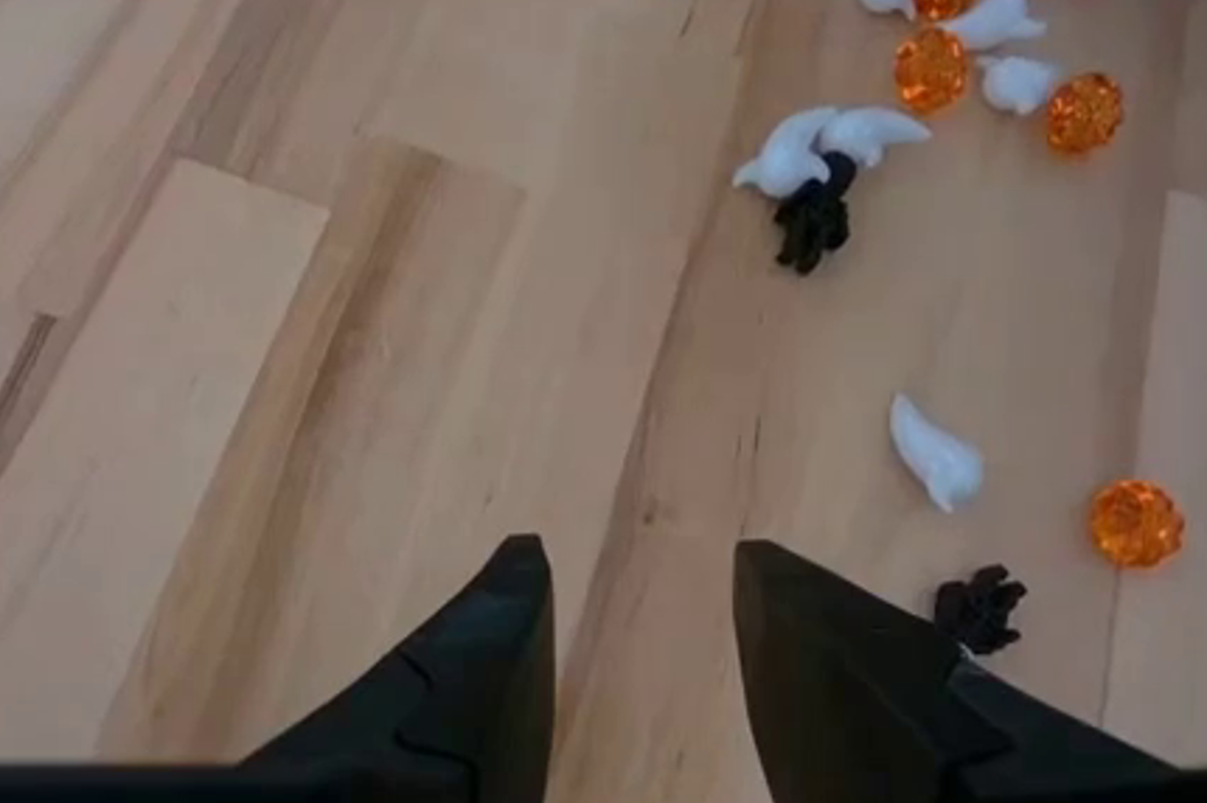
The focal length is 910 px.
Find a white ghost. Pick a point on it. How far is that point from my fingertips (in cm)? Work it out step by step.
Where the fingertips would meet: pixel (666, 591), depth ≈ 11.0 cm
White ghost: pixel (941, 456), depth ≈ 23.6 cm
Forward = object depth − fingertip depth = 23.6 − 11.0 = 12.6 cm
Right of the fingertips ≈ 8.4 cm
Down from the fingertips ≈ -1.3 cm
Total distance = √(forward² + right² + down²) = √(12.6² + 8.4² + (-1.3)²) = 15.2 cm
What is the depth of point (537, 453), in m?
0.228
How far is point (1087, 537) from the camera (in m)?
0.245
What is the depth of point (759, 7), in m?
0.275
